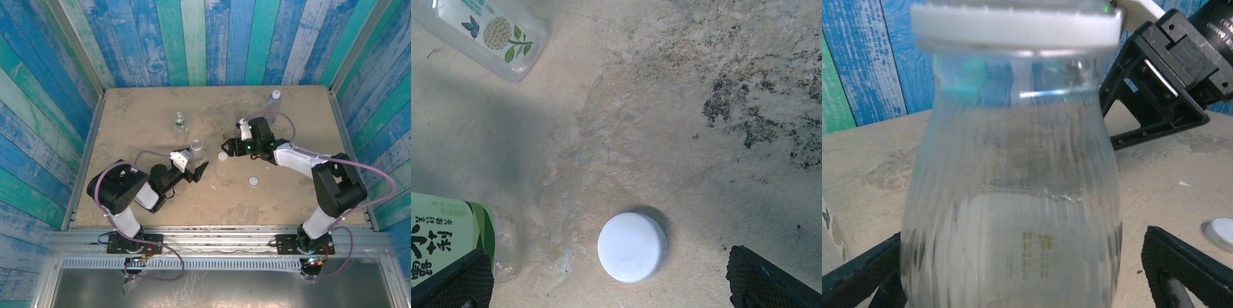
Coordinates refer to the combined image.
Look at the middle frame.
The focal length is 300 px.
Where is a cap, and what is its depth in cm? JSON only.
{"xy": [631, 246], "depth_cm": 16.9}
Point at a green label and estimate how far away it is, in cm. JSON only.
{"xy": [414, 245], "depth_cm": 14.6}
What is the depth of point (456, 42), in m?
0.214
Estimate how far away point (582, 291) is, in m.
0.188
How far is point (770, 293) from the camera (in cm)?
7.0
